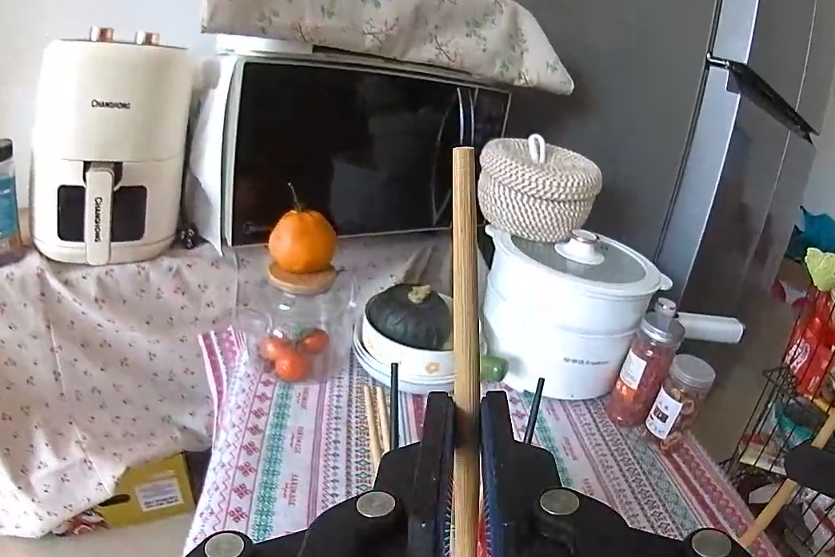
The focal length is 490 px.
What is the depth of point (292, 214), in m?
0.538
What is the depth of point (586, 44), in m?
0.868
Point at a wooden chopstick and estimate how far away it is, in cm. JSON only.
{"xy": [787, 490], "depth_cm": 18.9}
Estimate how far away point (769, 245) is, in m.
1.188
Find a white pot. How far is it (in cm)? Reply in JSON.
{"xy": [565, 309], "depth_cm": 57.7}
